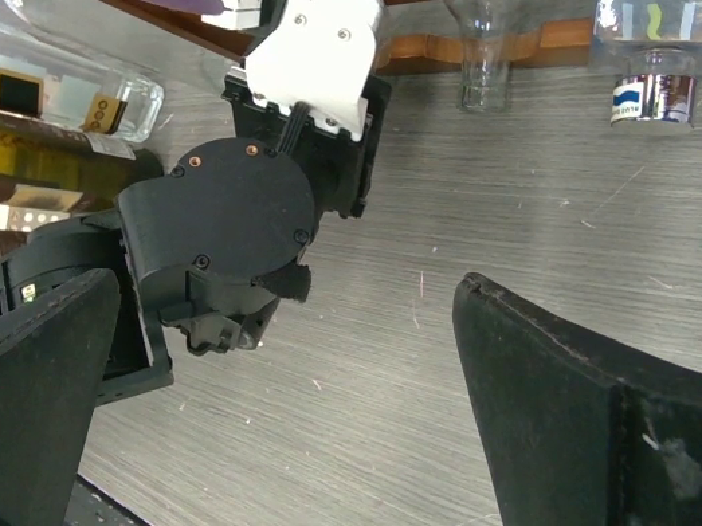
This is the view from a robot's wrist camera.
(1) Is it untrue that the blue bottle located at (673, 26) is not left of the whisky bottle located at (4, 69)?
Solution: No.
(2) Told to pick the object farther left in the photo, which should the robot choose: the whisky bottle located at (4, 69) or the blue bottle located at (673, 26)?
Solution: The whisky bottle.
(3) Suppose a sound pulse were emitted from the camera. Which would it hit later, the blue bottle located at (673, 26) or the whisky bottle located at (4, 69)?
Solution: The whisky bottle.
